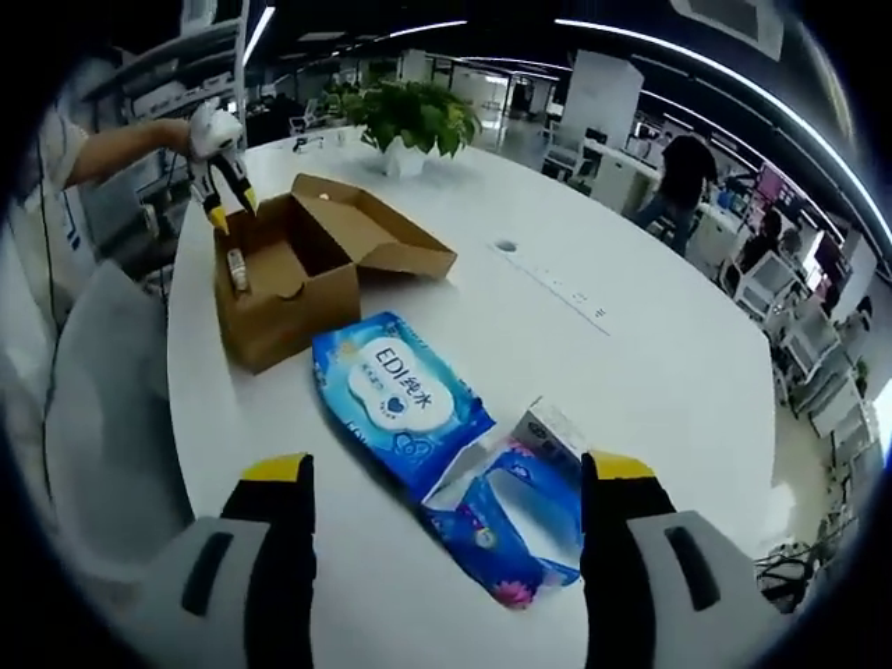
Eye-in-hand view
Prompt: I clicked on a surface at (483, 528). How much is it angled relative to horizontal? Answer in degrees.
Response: 33 deg

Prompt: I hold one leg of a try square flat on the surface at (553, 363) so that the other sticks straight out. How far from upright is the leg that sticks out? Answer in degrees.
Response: 0 deg

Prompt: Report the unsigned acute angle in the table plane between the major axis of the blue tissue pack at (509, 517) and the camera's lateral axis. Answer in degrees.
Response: 50 deg

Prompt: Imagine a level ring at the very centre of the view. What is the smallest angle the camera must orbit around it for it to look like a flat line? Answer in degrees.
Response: 48 deg

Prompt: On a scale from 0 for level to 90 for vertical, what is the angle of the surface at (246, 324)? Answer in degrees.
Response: 87 deg

